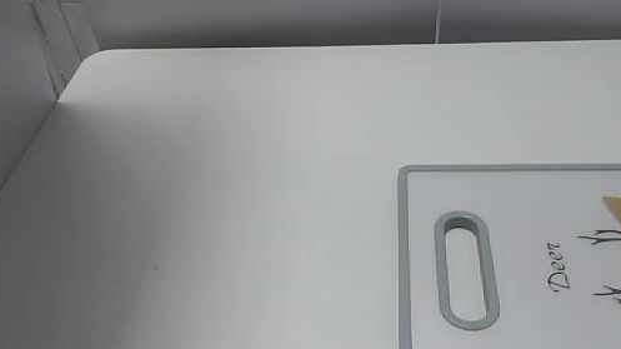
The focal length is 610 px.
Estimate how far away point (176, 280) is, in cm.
46.5
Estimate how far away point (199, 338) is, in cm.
42.8
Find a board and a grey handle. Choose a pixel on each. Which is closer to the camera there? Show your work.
Board: at (601, 337), depth ~ 40.2 cm
Grey handle: at (465, 220), depth ~ 47.9 cm
Compare the depths: 40.2 < 47.9
Closer to the camera: board
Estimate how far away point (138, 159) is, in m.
0.566
